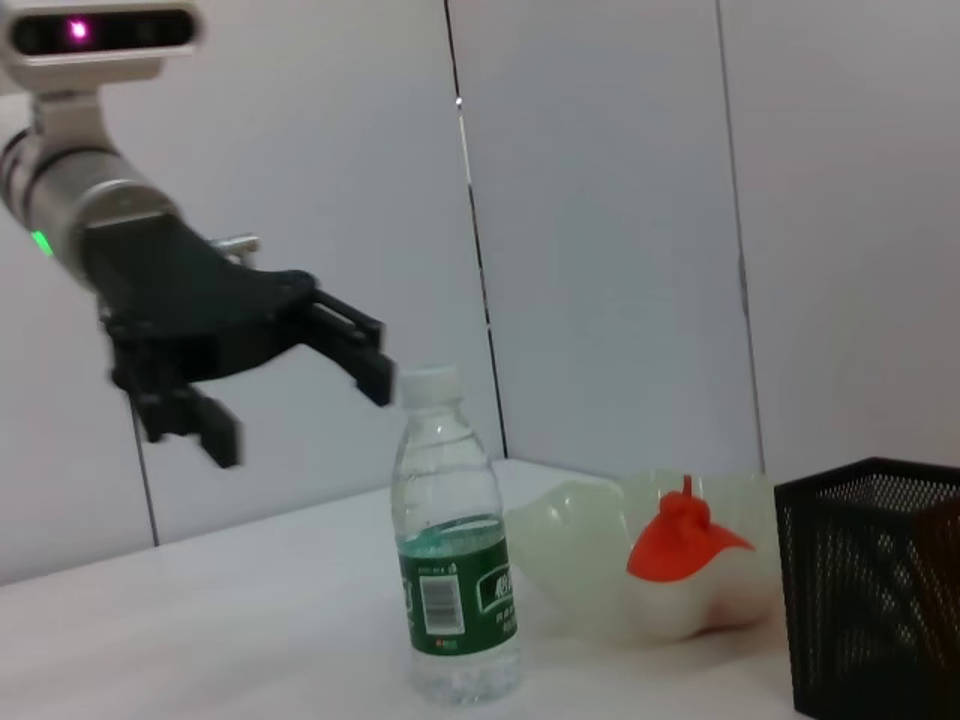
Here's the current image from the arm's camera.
### Please, the length of the barcode? I need it in meters.
0.030 metres

### The barcode — depth? I need it in meters.
0.469 metres

### How far does the camera sit from the bottle? I need it in meters.
0.470 metres

### Width across the barcode, please. I need it in meters.
0.020 metres

### How far is the barcode at (438, 591) from the bottle at (447, 506)? I need it in meters.
0.044 metres

